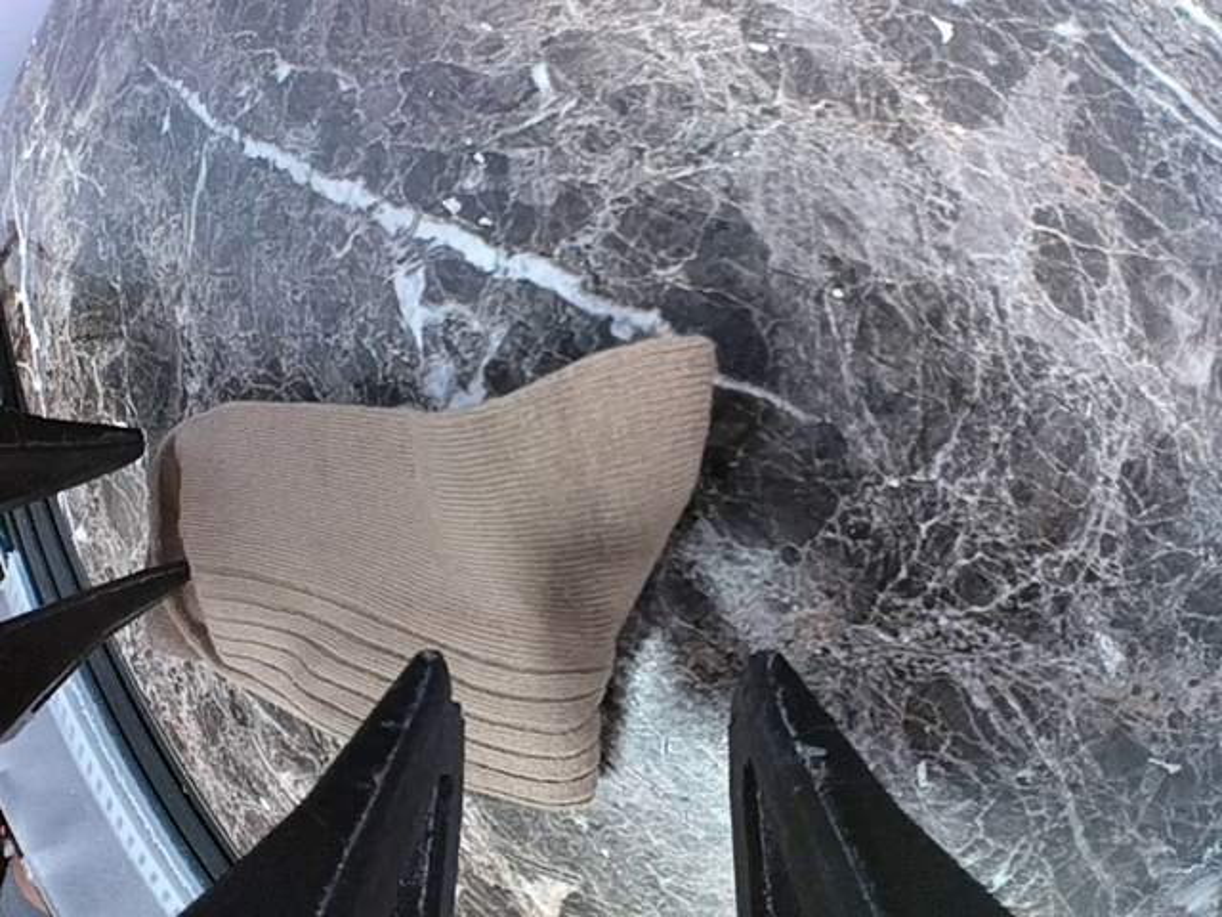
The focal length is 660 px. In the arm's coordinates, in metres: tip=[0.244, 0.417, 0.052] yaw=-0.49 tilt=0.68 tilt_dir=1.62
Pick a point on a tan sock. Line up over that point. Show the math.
Tan sock: pixel (354, 539)
Going straight down, the gripper lands at: (683, 616)
Error right in the image ≈ -0.065 m
Error up in the image ≈ 0.012 m
Image right, in the arm's axes = (cos(yaw), sin(yaw)) = (cos(-0.49), sin(-0.49)) = (0.882, -0.471)
Image up, in the arm's axes = (-sin(yaw), cos(yaw)) = (0.471, 0.882)
Move = error right * image right + error up * image up = -0.065 * (0.882, -0.471) + 0.012 * (0.471, 0.882) = (-0.052, 0.041) m
Goal = tip + move = (0.244, 0.417) + (-0.052, 0.041) = (0.192, 0.458) m
Distance to move = sqrt((-0.052)^2 + 0.041^2) = 0.066 m
Lined up already (within 0.02 m)? 0.066 >= 0.02, so no
